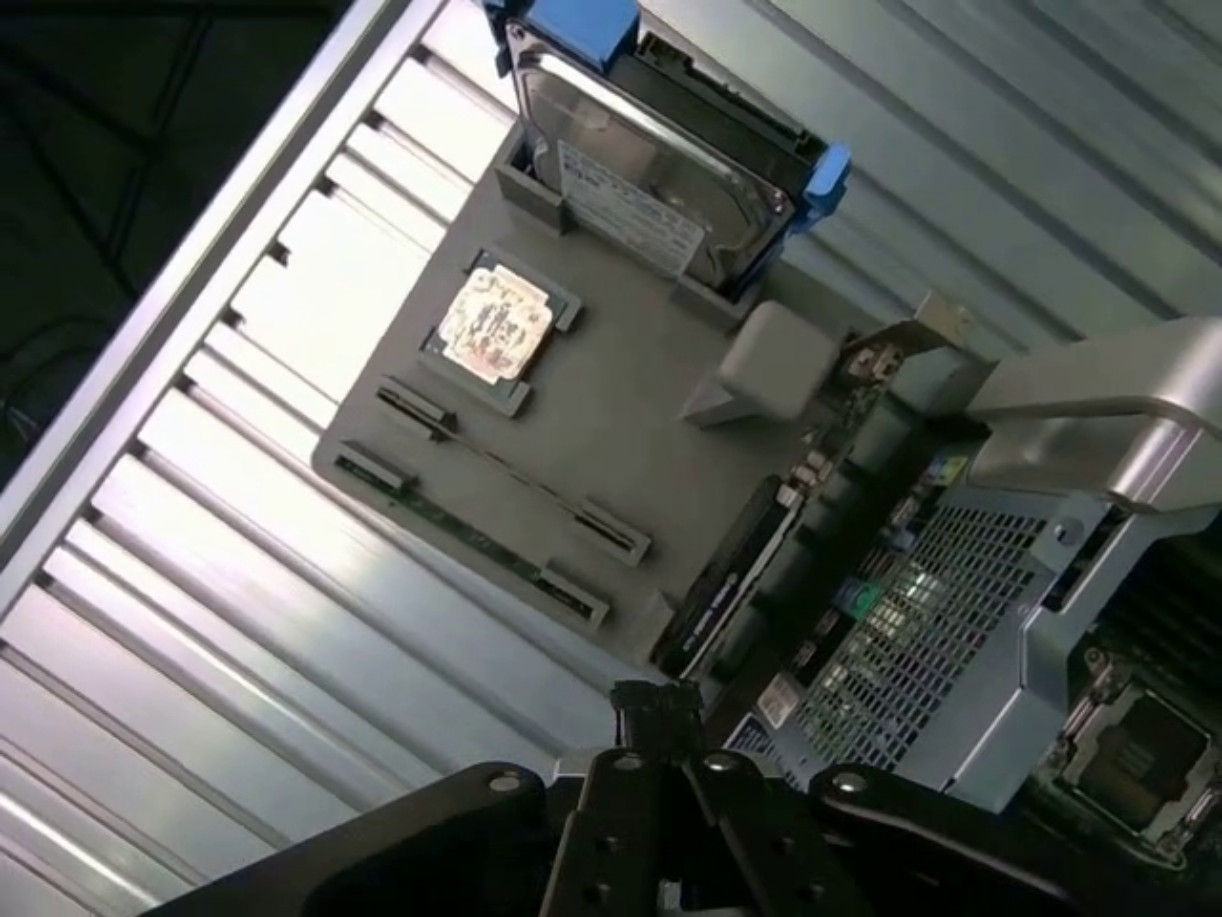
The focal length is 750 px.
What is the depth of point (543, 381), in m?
0.358
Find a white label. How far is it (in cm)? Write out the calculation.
Location: (600, 199)
Edges: (562, 174), (694, 257)
Size in pixels = sqrt((694 - 562)**2 + (257 - 174)**2) = 156 px
Physical size ~ 6.2 cm
Distance = focal length * physical size / size in pixels = 750 * 6.2 / 156 = 29.8 cm
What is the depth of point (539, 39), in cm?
21.5
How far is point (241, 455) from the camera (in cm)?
36.7
